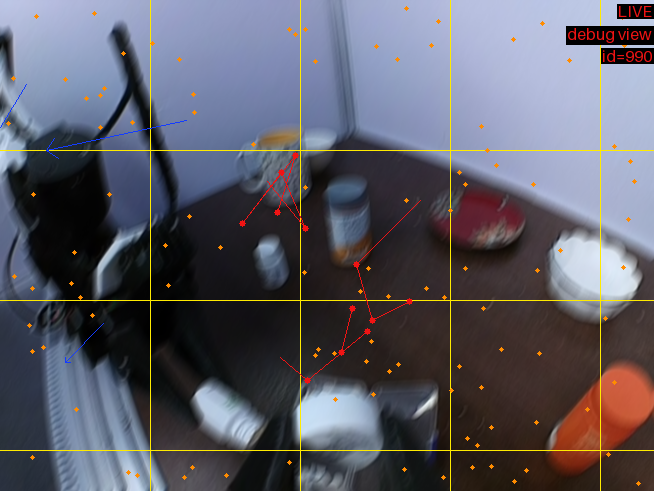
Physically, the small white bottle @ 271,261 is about 7 cm in length.
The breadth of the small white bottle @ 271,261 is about 3 cm.
